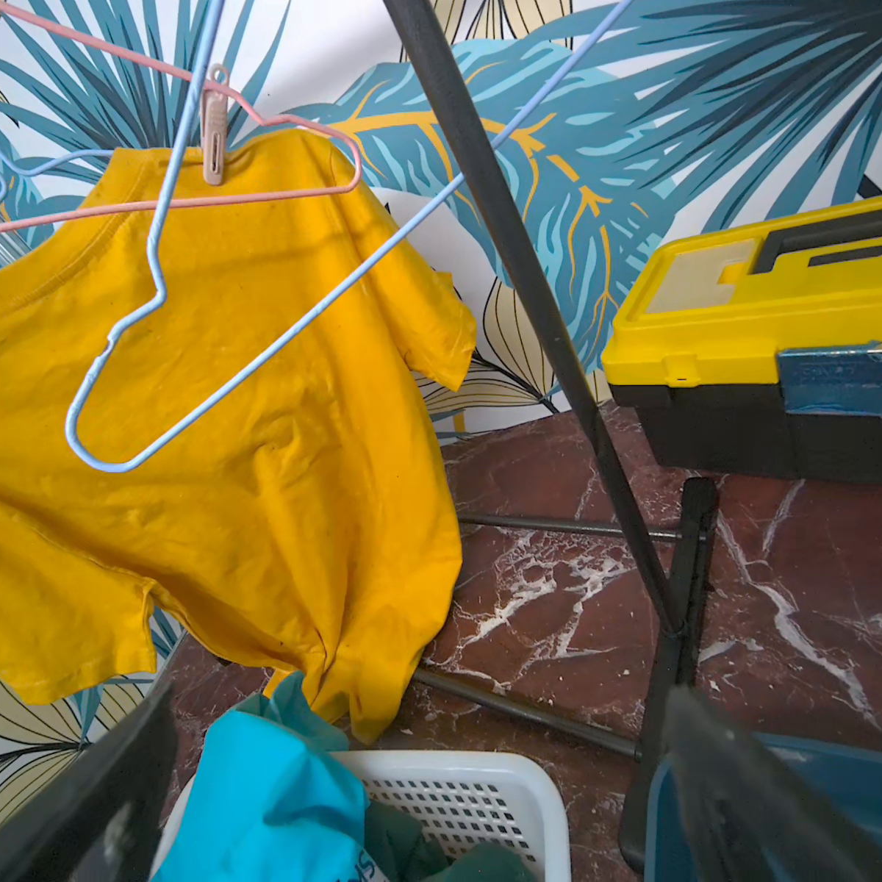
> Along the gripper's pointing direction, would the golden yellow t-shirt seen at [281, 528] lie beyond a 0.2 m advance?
yes
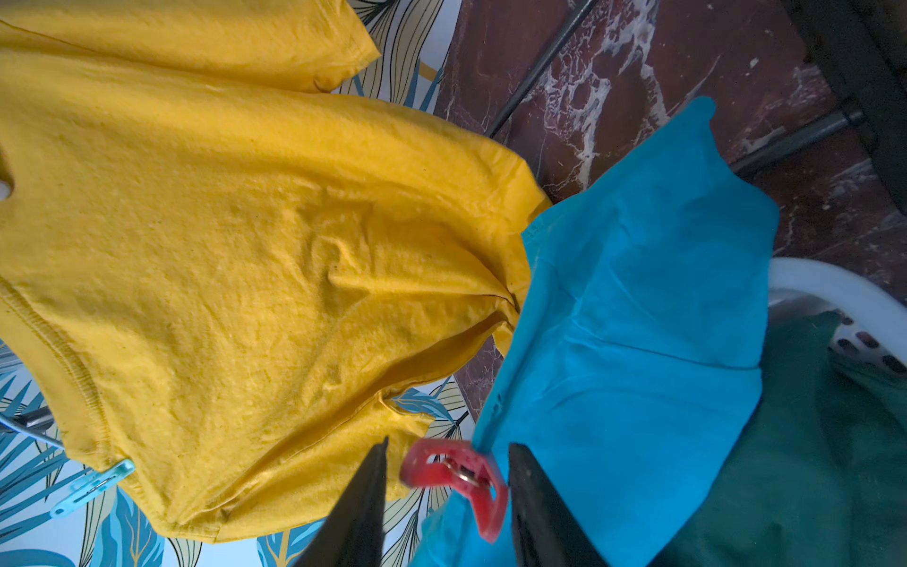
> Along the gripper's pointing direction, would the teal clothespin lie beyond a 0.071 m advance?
yes
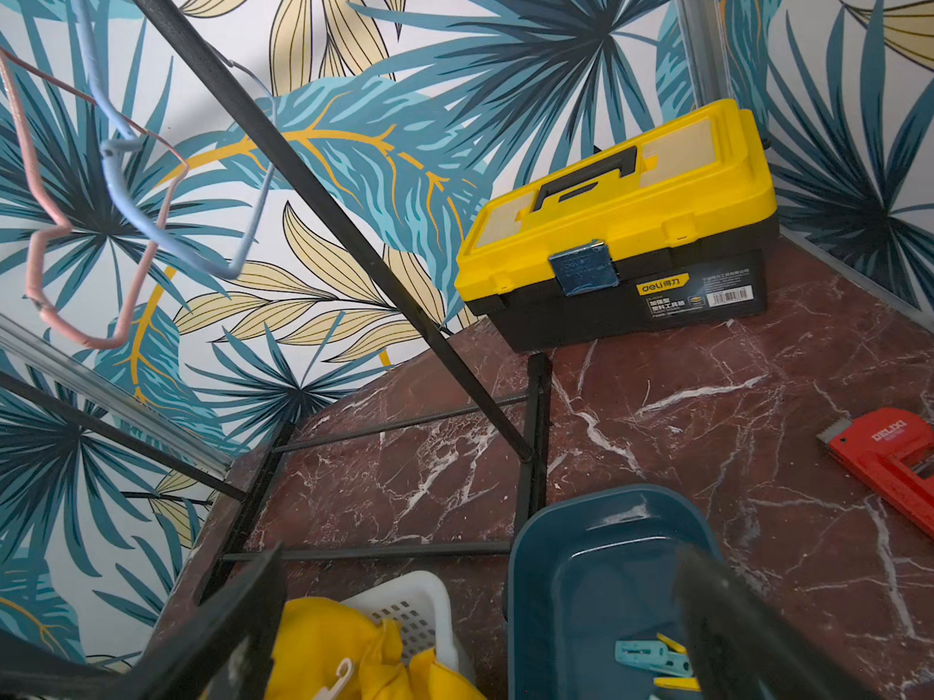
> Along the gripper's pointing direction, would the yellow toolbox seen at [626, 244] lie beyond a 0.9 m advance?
no
